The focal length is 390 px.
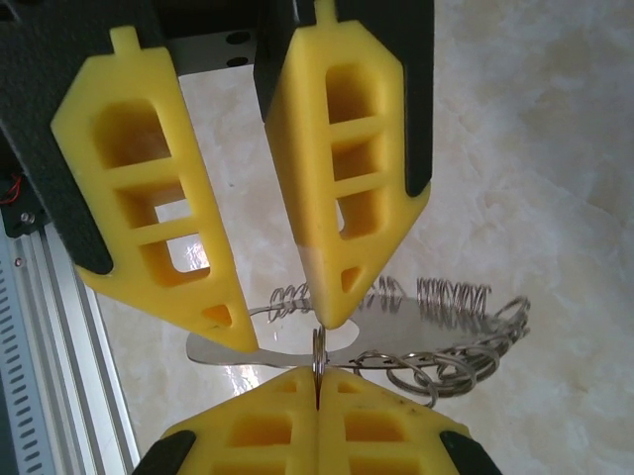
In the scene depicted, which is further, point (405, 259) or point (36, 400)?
point (36, 400)

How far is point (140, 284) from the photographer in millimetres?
70

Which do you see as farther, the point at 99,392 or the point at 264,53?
the point at 99,392

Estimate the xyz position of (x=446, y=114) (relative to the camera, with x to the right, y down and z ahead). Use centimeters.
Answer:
(11.6, -11.4, 34.8)

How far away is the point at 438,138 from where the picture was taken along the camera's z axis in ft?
1.134

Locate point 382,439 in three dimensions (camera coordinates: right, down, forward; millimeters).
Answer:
(12, 37, 72)

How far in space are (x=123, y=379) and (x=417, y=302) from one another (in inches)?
11.16

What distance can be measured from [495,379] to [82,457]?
37.6 centimetres

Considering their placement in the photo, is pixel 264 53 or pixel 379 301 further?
pixel 379 301

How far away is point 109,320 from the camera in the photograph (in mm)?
385

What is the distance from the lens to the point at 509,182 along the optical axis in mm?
324

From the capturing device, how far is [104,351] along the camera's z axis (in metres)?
0.379

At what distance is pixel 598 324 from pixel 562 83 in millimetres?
202

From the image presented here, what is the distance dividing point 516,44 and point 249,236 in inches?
11.77

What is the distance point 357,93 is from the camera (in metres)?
0.077

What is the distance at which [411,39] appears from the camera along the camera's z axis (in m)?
0.069

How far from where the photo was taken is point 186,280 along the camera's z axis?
0.074 meters
